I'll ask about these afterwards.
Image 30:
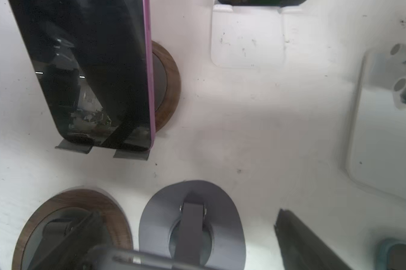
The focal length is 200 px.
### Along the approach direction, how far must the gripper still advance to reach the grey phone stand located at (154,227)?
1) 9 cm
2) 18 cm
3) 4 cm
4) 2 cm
3

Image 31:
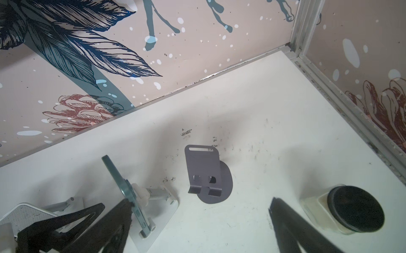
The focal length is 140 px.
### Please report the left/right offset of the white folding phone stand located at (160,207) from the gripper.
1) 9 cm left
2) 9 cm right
1

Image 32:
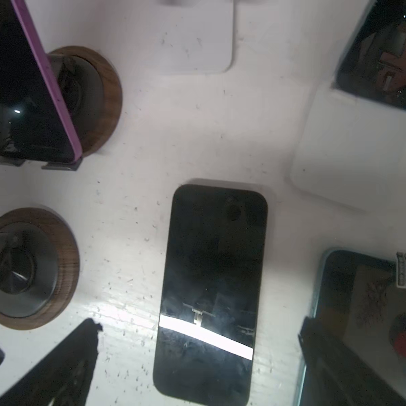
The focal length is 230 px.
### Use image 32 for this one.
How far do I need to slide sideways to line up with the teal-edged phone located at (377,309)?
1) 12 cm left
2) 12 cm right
2

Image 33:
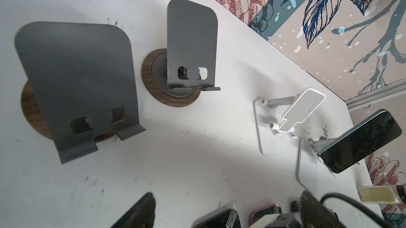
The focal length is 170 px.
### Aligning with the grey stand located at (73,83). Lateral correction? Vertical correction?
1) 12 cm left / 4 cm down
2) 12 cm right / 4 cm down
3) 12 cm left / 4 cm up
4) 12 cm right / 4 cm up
3

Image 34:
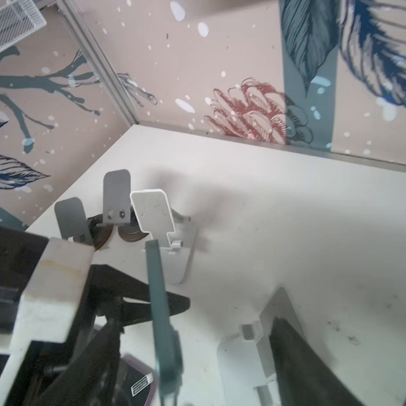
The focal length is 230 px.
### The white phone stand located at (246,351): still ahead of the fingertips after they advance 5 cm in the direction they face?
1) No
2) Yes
2

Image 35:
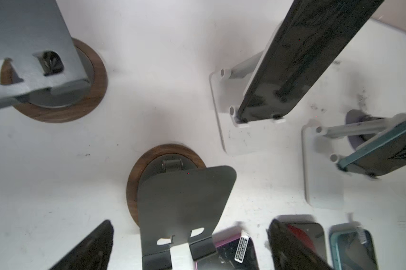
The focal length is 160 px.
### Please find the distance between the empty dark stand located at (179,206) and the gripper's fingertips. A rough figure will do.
2 cm

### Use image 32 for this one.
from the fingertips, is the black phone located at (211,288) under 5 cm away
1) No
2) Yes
1

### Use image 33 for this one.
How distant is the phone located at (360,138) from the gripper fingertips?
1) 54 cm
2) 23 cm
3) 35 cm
3

